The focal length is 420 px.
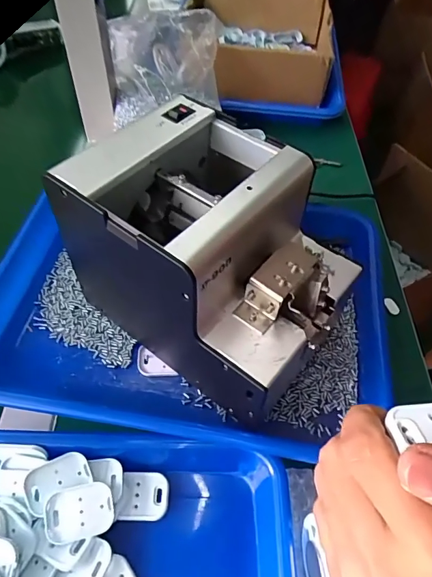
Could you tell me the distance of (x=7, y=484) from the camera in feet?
0.883

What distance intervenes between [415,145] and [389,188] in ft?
1.206

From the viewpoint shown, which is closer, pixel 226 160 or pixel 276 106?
pixel 226 160

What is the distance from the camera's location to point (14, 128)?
743 millimetres

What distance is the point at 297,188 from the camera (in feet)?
0.913

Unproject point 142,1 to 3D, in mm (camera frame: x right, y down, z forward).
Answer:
(-147, -579, 860)

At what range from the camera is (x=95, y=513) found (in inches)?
10.31

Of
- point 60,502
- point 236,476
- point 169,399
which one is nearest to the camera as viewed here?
point 60,502

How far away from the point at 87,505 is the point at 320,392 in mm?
186

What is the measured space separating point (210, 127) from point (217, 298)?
12.3 centimetres

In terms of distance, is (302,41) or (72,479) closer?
(72,479)

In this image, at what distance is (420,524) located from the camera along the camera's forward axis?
156 millimetres

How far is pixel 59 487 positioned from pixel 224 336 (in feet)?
0.464

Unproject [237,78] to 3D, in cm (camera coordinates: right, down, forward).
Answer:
(2.7, -26.3, 53.4)

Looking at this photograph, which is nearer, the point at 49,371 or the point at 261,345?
the point at 261,345

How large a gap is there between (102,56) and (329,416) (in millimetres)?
425

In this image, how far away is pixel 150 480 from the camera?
28.9cm

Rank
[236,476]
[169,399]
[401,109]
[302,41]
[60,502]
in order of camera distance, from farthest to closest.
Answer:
[401,109]
[302,41]
[169,399]
[236,476]
[60,502]

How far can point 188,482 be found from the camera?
0.292 meters

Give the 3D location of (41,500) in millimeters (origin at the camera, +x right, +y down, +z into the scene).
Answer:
(-109, 132, 262)

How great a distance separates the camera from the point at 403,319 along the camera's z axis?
391mm

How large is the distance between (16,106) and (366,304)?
0.642 m

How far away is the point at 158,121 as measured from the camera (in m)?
0.291
